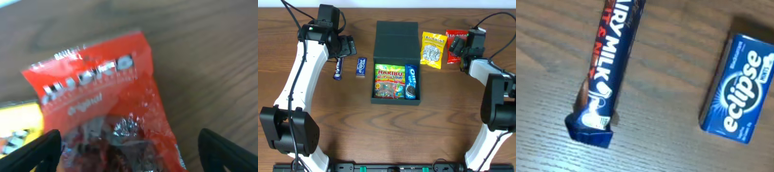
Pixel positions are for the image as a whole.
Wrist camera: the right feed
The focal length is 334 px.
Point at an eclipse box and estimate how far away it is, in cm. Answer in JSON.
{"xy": [741, 87], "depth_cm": 24.4}
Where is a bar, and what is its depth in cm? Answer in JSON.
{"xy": [608, 42], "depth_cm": 22.9}
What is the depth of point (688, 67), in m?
0.262
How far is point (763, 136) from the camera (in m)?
0.273
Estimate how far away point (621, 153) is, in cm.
26.6
